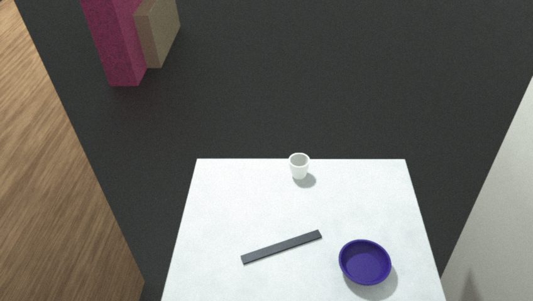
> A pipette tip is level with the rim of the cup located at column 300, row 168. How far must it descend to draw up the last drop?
44 millimeters
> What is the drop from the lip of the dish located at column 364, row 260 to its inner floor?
20 millimeters
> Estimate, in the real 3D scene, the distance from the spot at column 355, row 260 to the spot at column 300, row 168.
237 millimeters
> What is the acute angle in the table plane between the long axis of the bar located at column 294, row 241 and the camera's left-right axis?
20°
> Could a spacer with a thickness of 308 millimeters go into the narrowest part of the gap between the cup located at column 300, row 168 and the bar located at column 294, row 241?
no
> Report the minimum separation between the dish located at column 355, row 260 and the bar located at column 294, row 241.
54 millimeters
